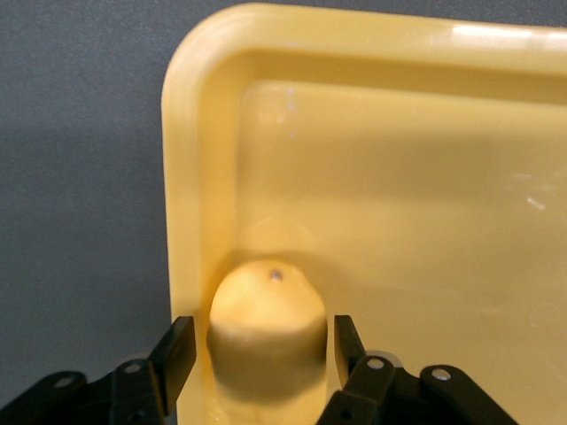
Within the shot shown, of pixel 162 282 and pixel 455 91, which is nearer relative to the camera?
pixel 455 91

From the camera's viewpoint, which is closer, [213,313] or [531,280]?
[213,313]

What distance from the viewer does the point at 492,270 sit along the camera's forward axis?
0.178m

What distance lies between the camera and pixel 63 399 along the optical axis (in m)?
0.097

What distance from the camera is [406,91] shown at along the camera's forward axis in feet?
0.489

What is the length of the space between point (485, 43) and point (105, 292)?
218mm

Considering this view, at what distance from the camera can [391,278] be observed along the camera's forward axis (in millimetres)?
181

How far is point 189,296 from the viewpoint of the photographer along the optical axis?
160 millimetres

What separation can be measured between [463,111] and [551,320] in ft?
0.423

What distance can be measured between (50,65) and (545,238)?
0.251 metres

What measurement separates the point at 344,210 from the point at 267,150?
0.047 metres

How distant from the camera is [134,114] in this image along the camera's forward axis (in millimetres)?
160

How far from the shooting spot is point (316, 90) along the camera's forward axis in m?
0.150

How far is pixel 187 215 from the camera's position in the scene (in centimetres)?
14.6

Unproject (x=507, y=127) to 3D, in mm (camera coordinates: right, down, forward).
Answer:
(100, -40, 154)

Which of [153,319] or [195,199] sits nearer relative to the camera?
[195,199]

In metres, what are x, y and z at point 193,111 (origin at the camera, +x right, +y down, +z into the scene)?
(-0.036, -0.040, 0.131)

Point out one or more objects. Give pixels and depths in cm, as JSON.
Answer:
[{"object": "flat orange-yellow plastic tray", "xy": [372, 133], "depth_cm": 15.6}, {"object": "smooth yellow-tan oval potato", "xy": [267, 314], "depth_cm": 14.0}]
